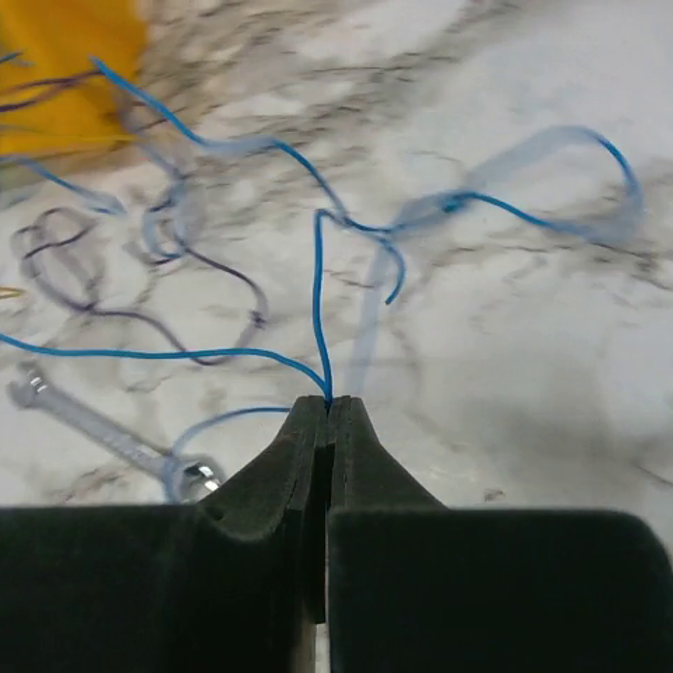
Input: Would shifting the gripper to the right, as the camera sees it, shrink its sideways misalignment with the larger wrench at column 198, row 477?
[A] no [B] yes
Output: A
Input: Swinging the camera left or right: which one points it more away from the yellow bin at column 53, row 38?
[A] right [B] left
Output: A
